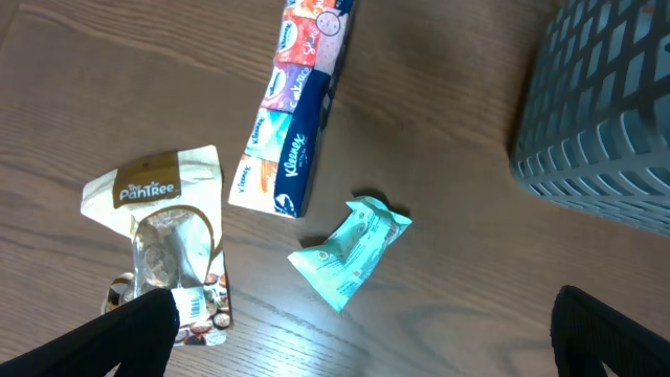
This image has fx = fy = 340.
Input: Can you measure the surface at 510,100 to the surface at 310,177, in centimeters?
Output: 25.9 cm
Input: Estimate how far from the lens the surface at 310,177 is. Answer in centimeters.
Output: 40.5 cm
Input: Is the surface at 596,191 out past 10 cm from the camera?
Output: yep
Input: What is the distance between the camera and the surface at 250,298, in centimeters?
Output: 39.2 cm
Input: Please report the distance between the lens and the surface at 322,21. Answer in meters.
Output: 0.363 m
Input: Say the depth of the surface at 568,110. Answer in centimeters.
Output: 26.3 cm
